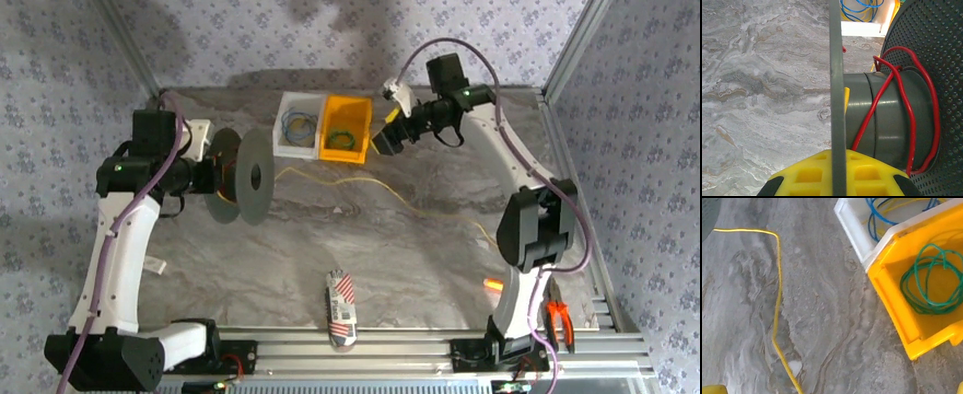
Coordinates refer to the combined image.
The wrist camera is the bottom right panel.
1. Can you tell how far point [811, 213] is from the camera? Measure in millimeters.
Its depth is about 432 mm.
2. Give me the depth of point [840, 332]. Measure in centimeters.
33.3 cm.
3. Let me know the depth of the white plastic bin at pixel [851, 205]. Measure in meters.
Roughly 0.366 m.
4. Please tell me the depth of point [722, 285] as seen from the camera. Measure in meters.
It's roughly 0.416 m from the lens.
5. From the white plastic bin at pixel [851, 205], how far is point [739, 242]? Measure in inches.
8.1 in or so.
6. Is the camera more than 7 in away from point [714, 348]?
Yes
